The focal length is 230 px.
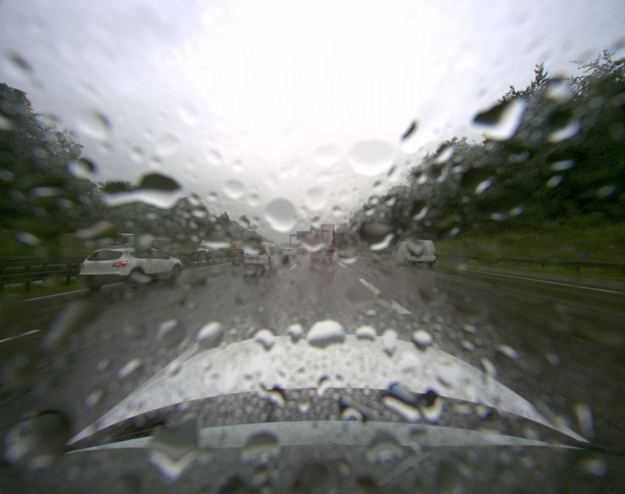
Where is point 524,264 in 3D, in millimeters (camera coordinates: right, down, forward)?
(15061, 1360, 16934)

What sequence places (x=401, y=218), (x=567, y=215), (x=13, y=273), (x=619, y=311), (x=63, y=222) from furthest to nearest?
(x=401, y=218), (x=63, y=222), (x=567, y=215), (x=13, y=273), (x=619, y=311)

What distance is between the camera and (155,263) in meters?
10.3

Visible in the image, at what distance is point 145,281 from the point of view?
9780mm

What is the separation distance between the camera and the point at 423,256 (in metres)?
15.8

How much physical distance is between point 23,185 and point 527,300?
5995 centimetres

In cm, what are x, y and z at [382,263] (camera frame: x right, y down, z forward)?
(592, 155, 2105)

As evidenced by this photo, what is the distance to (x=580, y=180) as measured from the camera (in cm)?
1888

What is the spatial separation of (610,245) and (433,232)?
3617 centimetres

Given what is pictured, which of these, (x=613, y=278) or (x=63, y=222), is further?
(x=63, y=222)

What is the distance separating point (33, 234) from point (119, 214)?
2590 centimetres

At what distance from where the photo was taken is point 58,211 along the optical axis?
41.6m

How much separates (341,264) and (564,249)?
601 inches

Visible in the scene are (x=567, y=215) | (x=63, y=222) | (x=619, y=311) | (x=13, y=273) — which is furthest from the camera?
(x=63, y=222)

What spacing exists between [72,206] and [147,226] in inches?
646

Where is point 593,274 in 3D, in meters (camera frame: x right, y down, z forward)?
(14.42, 1.48, 12.18)

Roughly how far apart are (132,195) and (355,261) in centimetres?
7399

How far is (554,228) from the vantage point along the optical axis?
18.0m

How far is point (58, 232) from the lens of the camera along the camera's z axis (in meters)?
44.1

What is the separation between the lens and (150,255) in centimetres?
996

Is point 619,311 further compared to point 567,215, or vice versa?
point 567,215

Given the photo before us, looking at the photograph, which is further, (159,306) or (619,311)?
(159,306)

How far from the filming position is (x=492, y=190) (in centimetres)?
2681
